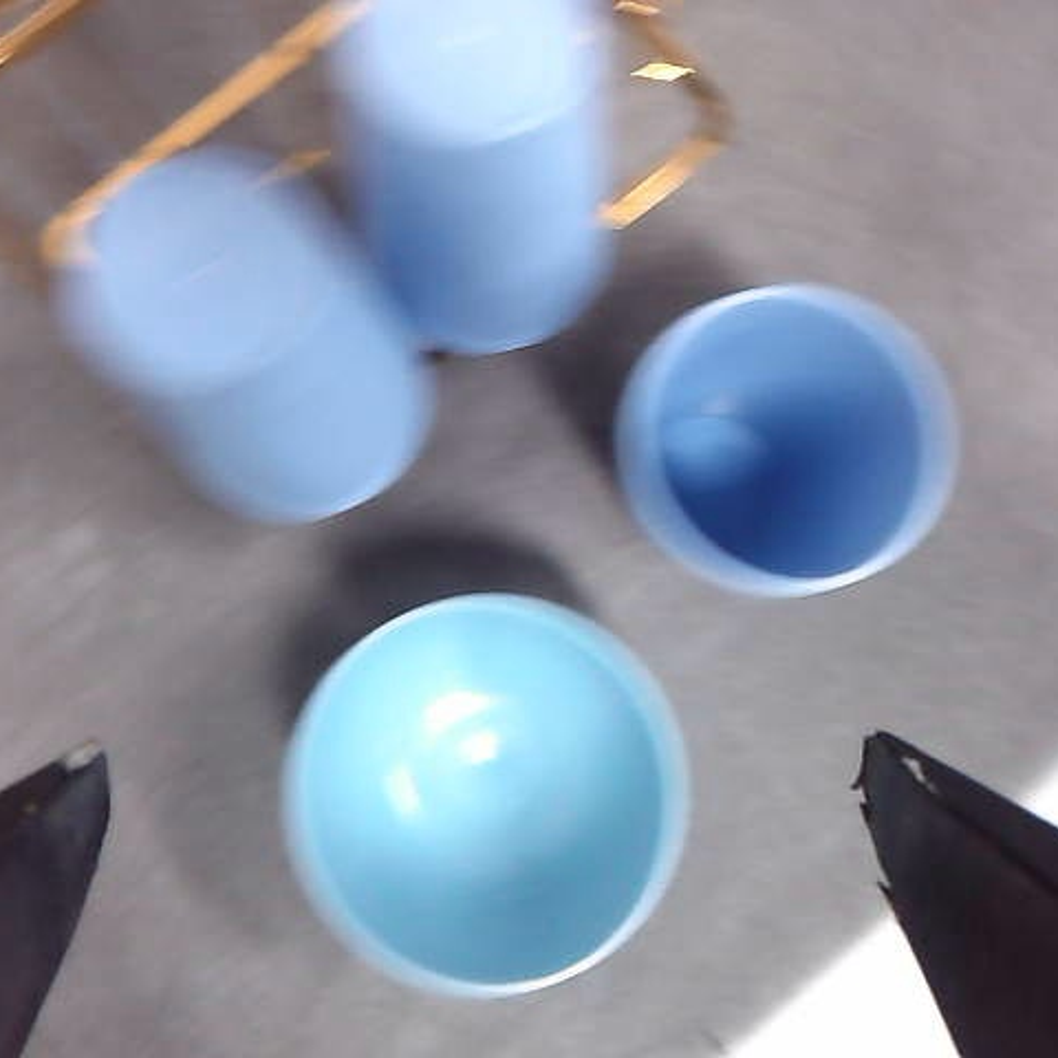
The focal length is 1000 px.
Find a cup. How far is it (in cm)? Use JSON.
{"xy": [787, 424], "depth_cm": 34.1}
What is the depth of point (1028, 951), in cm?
8.8
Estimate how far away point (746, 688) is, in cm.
36.9
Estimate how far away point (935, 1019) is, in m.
0.357
